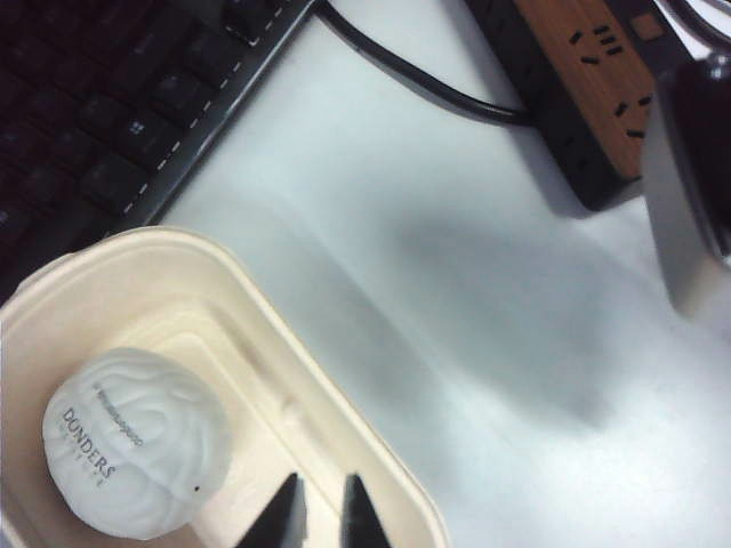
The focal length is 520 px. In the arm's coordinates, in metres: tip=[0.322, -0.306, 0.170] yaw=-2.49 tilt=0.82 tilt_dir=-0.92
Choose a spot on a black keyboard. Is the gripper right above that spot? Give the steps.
Black keyboard: pixel (120, 88)
Going straight down, the gripper lands at: (348, 461)
Error right in the picture ≈ -0.101 m
Error up in the picture ≈ 0.146 m
Picture right, in the arm's axes = (cos(yaw), sin(yaw)) = (cos(-2.49), sin(-2.49)) = (-0.795, -0.606)
Picture up, in the arm's axes = (-sin(yaw), cos(yaw)) = (0.606, -0.795)
Move = error right · picture right + error up · picture up = -0.101 · (-0.795, -0.606) + 0.146 · (0.606, -0.795) = (0.169, -0.055) m
Goal = tip + move = (0.322, -0.306) + (0.169, -0.055) = (0.491, -0.361) m
Length of the move = √(0.169² + (-0.055)²) = 0.178 m
Lined up (within 0.02 m)? 0.178 ≥ 0.02, so no
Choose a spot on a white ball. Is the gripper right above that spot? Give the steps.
White ball: pixel (138, 436)
Going straight down, the gripper lands at: (348, 461)
Error right in the picture ≈ -0.069 m
Error up in the picture ≈ 0.006 m
Picture right, in the arm's axes = (cos(yaw), sin(yaw)) = (cos(-2.49), sin(-2.49)) = (-0.795, -0.606)
Picture up, in the arm's axes = (-sin(yaw), cos(yaw)) = (0.606, -0.795)
Move = error right · picture right + error up · picture up = -0.069 · (-0.795, -0.606) + 0.006 · (0.606, -0.795) = (0.058, 0.037) m
Goal = tip + move = (0.322, -0.306) + (0.058, 0.037) = (0.380, -0.269) m
Length of the move = √(0.058² + 0.037²) = 0.069 m
Lined up (within 0.02 m)? 0.069 ≥ 0.02, so no
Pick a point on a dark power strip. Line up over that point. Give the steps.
Dark power strip: pixel (583, 62)
Going straight down, the gripper lands at: (348, 461)
Error right in the picture ≈ 0.103 m
Error up in the picture ≈ 0.179 m
Picture right, in the arm's axes = (cos(yaw), sin(yaw)) = (cos(-2.49), sin(-2.49)) = (-0.795, -0.606)
Picture up, in the arm's axes = (-sin(yaw), cos(yaw)) = (0.606, -0.795)
Move = error right · picture right + error up · picture up = 0.103 · (-0.795, -0.606) + 0.179 · (0.606, -0.795) = (0.027, -0.205) m
Goal = tip + move = (0.322, -0.306) + (0.027, -0.205) = (0.349, -0.511) m
Length of the move = √(0.027² + (-0.205)²) = 0.207 m
Lined up to begin with (within 0.02 m)? 0.207 ≥ 0.02, so no
